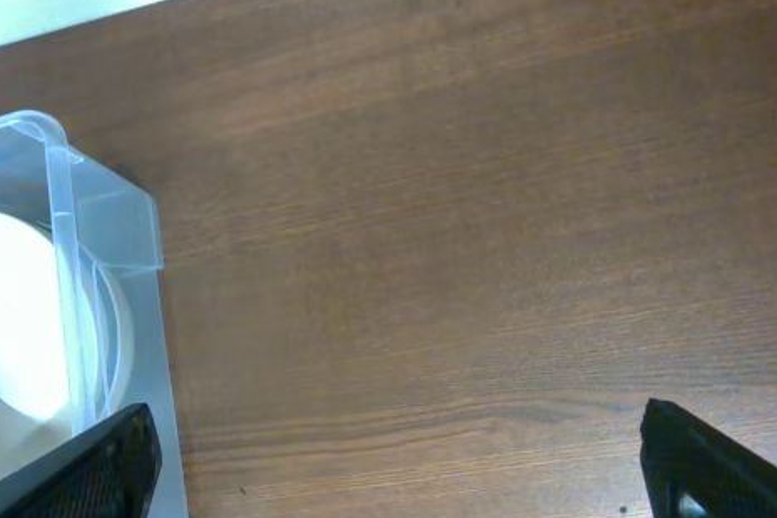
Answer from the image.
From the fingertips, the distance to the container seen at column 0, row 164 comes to 41.3 centimeters.
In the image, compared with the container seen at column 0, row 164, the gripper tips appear lower.
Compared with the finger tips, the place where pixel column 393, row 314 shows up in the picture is higher.
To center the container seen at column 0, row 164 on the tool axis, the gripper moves 28.1 centimeters to the left and 4.3 centimeters down.
